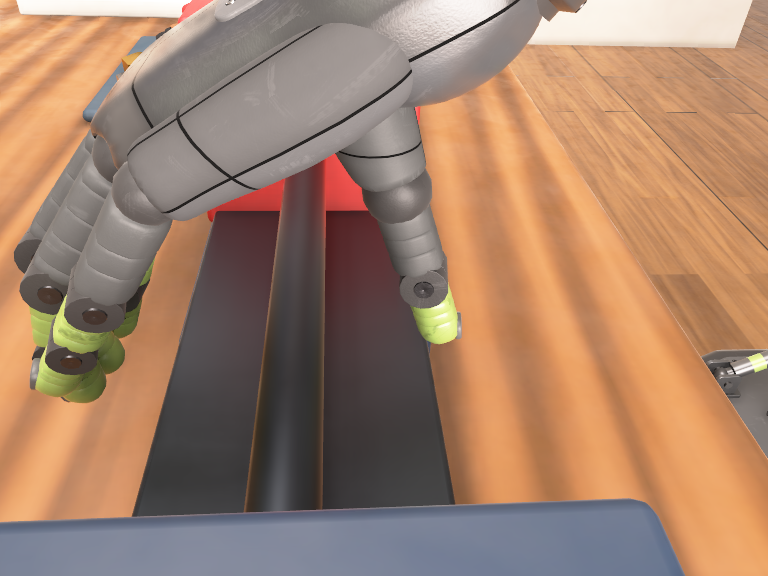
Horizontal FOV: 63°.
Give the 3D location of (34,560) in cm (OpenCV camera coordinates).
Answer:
(-4.9, 3.8, 8.8)

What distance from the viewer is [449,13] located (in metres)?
0.121

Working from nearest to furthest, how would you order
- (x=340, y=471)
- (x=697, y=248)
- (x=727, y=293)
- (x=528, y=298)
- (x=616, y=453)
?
(x=340, y=471) → (x=616, y=453) → (x=528, y=298) → (x=727, y=293) → (x=697, y=248)

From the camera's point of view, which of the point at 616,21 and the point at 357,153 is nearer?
the point at 357,153

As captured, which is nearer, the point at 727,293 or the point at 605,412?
the point at 605,412

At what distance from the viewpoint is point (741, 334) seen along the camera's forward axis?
4.911 feet

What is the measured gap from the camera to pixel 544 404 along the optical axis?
0.314 m

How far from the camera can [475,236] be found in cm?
43.2

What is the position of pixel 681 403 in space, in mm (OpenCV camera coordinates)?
(150, 58, 318)

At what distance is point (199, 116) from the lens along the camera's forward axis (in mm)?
127

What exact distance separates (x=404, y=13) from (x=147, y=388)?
24.9cm

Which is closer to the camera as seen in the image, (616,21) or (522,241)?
(522,241)

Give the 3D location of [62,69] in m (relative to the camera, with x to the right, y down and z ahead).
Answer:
(-0.333, -0.226, 0.652)

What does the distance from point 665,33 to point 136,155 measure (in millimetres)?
3688

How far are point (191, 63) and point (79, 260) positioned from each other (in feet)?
0.176

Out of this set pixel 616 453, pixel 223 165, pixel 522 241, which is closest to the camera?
pixel 223 165

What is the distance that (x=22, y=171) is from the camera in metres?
0.480

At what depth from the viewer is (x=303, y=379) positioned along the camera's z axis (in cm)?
18.7

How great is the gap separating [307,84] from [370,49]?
0.046 ft

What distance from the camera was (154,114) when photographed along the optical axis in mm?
136

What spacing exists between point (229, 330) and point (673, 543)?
20.7 cm

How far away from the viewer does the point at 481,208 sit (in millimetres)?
462

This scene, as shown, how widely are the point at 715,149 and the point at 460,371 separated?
7.775ft
